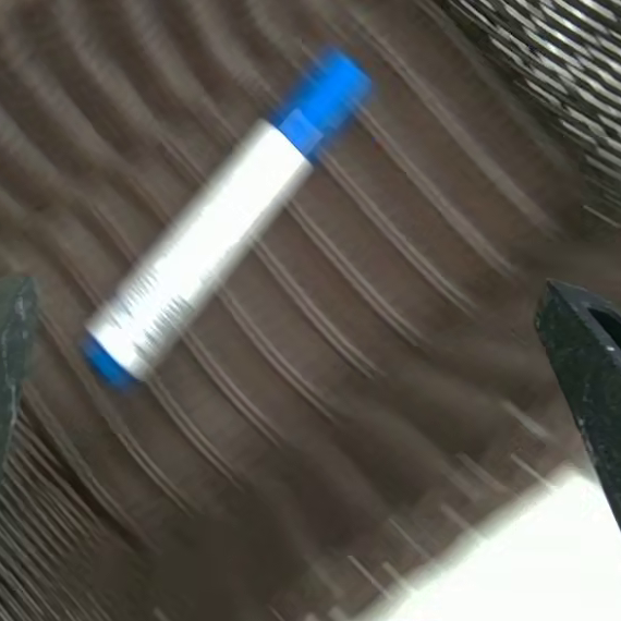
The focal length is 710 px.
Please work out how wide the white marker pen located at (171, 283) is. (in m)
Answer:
0.028
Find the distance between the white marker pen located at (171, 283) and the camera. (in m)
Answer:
0.265
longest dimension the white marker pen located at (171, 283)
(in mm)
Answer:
152
